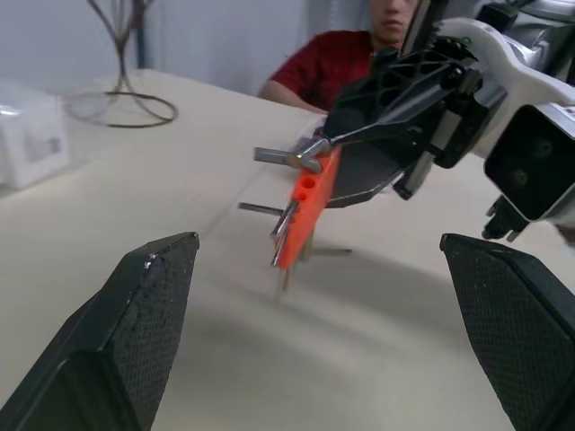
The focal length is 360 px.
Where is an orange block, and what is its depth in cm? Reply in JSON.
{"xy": [314, 188], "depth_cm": 10.8}
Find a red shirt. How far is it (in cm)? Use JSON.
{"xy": [334, 60], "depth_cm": 99.2}
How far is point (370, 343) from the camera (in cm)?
24.7
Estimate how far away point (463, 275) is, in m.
0.089
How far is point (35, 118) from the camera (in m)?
0.317
